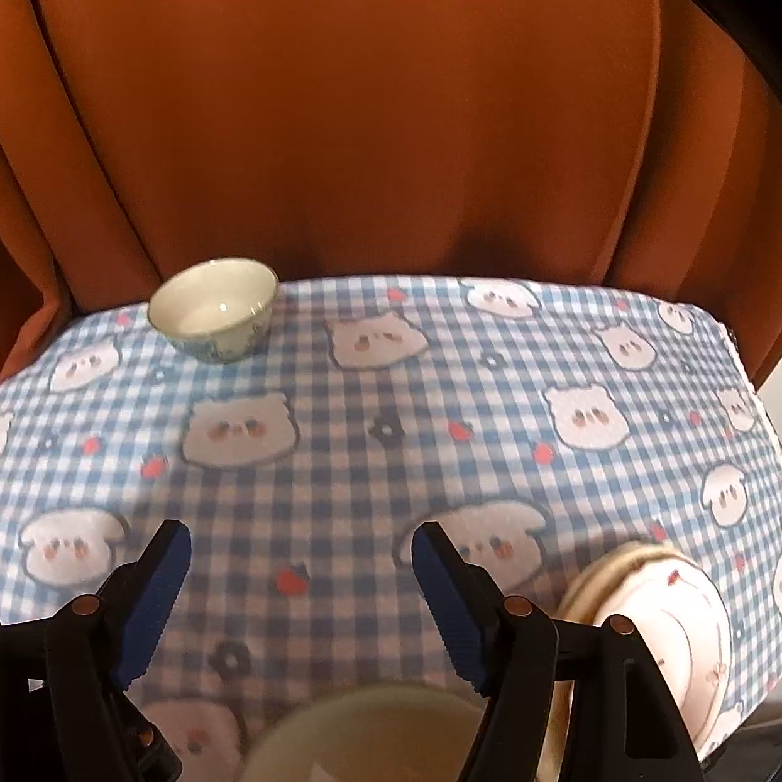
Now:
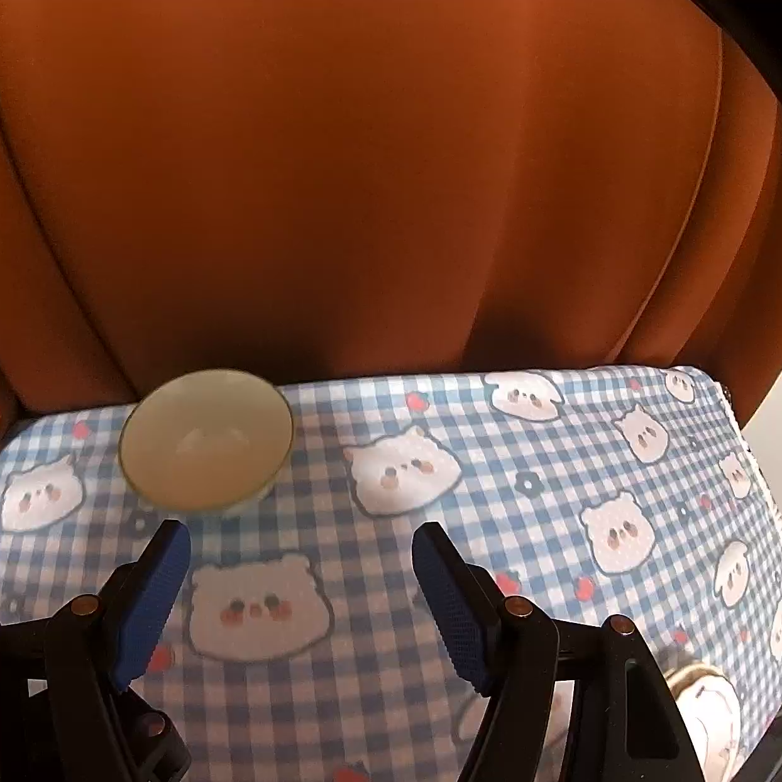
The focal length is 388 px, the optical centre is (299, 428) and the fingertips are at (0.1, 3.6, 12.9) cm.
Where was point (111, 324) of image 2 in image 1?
[149, 229]
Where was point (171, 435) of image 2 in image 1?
[189, 304]
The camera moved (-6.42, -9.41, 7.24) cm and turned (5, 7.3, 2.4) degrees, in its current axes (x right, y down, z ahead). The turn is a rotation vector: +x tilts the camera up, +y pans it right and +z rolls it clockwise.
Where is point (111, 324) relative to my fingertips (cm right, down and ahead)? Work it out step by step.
In image 1: (149, 229)
Lens distortion: too large to triangulate
Estimated depth ~ 29.8 cm
Right of the camera ~ -16.2 cm
Down from the camera ~ -9.0 cm
Offset = (right, down, depth) - fingertips = (-16.2, -9.0, 29.8) - (0.1, 3.6, 12.9) = (-16.3, -12.6, 16.9) cm
Between the fingers? no
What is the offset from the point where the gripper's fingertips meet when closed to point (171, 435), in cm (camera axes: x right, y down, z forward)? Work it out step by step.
In image 1: (189, 304)
Lens distortion: too large to triangulate
Estimated depth ~ 29.3 cm
Right of the camera ~ -10.0 cm
Down from the camera ~ 0.6 cm
Offset = (right, down, depth) - fingertips = (-10.0, 0.6, 29.3) - (0.1, 3.6, 12.9) = (-10.1, -3.0, 16.4) cm
Between the fingers? no
